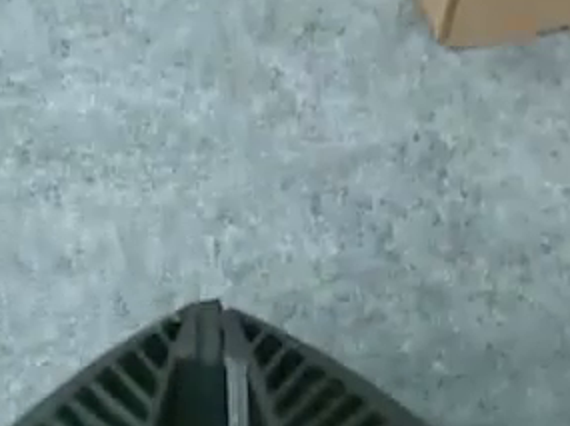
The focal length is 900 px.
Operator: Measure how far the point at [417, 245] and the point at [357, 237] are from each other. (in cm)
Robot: 1.5 cm.
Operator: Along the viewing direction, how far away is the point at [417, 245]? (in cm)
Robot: 22.2 cm.
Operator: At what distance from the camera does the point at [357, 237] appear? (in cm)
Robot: 22.2 cm.
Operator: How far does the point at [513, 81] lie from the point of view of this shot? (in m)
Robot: 0.253 m.
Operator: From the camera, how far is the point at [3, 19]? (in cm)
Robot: 25.6 cm.
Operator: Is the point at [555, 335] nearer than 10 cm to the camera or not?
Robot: No.
